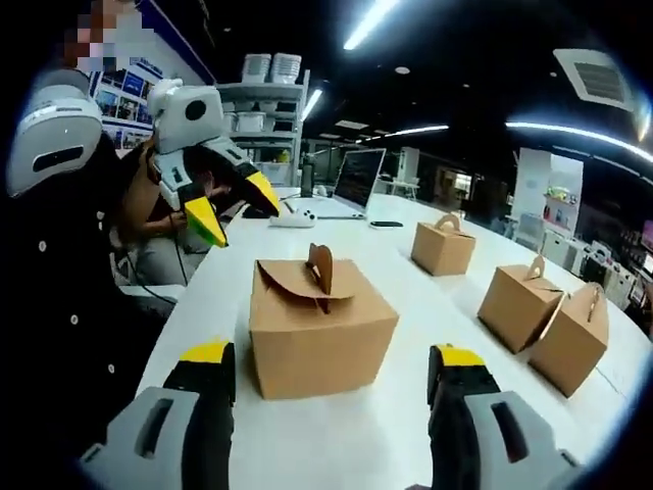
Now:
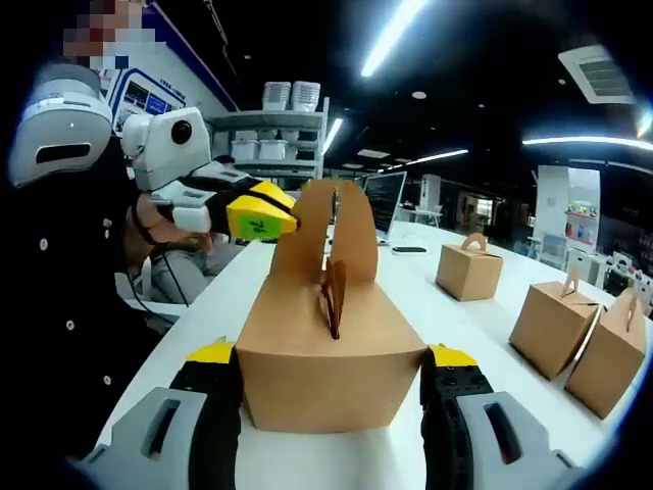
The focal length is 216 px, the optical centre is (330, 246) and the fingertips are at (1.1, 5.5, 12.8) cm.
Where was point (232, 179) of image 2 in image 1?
[235, 161]
